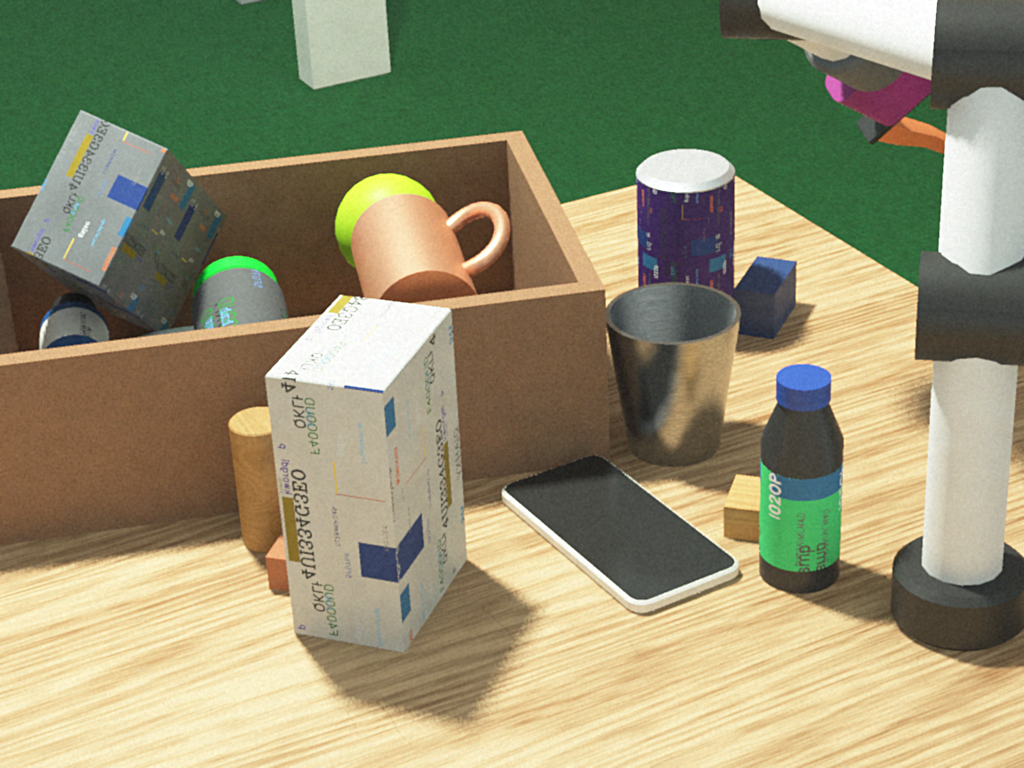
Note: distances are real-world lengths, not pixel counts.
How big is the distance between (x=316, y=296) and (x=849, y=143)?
1.951m

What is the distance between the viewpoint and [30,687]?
3.813 ft

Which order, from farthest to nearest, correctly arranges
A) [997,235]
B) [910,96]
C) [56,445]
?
[910,96], [56,445], [997,235]

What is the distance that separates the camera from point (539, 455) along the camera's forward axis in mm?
1331

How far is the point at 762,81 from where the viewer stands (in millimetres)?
3582

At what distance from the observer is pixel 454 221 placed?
1367 mm

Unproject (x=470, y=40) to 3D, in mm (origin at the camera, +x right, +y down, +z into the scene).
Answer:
(-74, -611, 3820)

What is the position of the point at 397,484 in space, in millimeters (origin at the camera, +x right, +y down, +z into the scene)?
(-60, 53, 1131)

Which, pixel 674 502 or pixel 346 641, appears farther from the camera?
pixel 674 502

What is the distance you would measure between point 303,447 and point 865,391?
1.443ft

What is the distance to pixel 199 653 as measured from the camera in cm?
118.3

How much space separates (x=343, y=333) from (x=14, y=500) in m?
0.258

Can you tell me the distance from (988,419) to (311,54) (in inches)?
103.72

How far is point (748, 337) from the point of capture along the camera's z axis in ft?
4.854

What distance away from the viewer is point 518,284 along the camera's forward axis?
1529mm

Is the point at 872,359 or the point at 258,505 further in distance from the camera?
the point at 872,359

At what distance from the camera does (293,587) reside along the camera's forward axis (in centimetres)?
117.9
